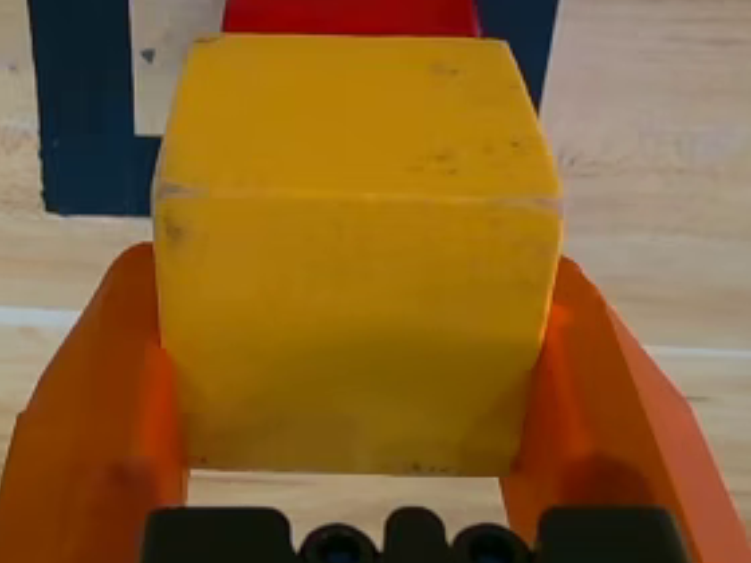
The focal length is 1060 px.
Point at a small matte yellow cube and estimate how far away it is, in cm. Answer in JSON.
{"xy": [358, 213], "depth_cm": 10.9}
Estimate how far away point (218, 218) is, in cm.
11.0
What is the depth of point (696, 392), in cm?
24.7
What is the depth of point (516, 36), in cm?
20.2
